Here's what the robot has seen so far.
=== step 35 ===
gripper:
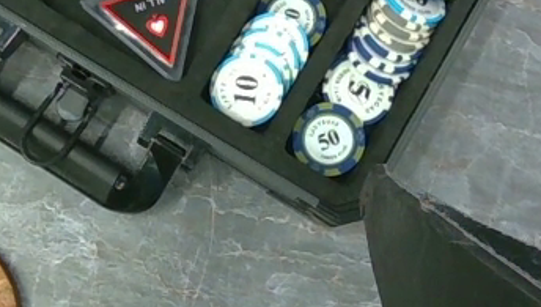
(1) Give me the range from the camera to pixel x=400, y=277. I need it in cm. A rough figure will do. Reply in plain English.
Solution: Approximately 13cm.
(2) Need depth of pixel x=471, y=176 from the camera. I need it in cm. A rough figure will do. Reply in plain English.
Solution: Its depth is about 43cm.
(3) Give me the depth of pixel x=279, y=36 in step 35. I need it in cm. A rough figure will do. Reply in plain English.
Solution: It's 38cm away.
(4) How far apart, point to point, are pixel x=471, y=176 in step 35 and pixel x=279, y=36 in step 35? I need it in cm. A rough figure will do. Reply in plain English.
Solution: Roughly 15cm in a straight line.
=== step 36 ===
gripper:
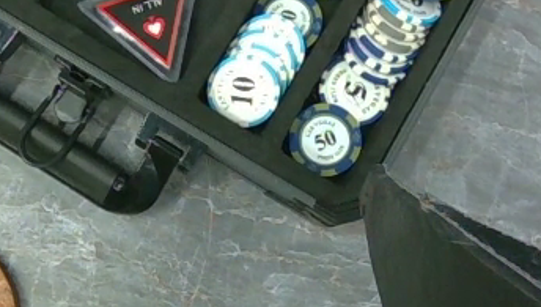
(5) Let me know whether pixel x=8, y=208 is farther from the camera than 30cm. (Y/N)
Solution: Y
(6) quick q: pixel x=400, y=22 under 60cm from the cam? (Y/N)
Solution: Y
